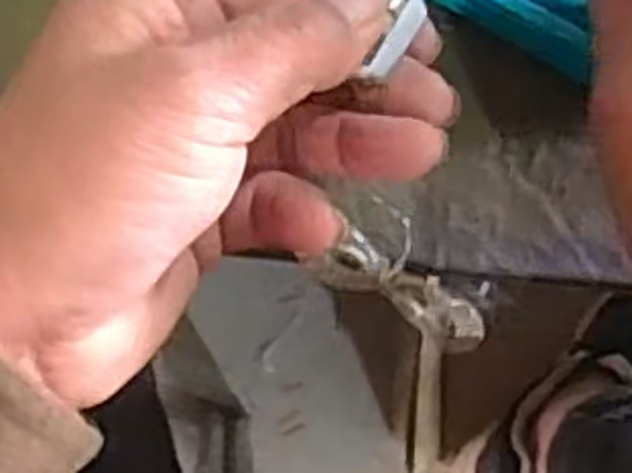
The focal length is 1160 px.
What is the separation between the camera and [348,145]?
0.264 metres

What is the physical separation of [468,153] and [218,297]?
0.703m

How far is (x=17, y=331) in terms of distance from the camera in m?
0.224

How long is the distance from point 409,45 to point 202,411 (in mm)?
717

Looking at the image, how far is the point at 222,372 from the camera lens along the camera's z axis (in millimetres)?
993

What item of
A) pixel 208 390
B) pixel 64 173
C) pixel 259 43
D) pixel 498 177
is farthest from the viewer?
pixel 208 390

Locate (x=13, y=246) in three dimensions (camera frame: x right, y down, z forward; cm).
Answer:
(-5.6, 0.2, 21.6)

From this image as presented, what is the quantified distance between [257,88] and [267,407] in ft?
2.559

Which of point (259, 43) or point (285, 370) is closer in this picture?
point (259, 43)

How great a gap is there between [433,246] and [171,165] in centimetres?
11.5

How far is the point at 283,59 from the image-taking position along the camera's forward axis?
0.242 metres

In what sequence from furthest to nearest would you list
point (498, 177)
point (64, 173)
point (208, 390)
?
point (208, 390), point (498, 177), point (64, 173)

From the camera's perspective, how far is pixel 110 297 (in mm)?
230

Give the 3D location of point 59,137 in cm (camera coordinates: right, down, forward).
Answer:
(-4.9, -1.9, 22.1)

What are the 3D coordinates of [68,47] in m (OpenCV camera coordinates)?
(-0.051, -0.039, 0.236)

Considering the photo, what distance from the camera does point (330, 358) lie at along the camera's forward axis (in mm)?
997

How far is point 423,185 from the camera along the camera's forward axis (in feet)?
1.043

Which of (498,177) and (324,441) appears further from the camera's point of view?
(324,441)

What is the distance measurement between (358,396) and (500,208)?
2.228 feet

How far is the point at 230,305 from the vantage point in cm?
101.0

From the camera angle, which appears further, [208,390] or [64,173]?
[208,390]

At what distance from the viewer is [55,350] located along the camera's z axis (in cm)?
23.2

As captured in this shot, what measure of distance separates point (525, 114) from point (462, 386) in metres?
0.533
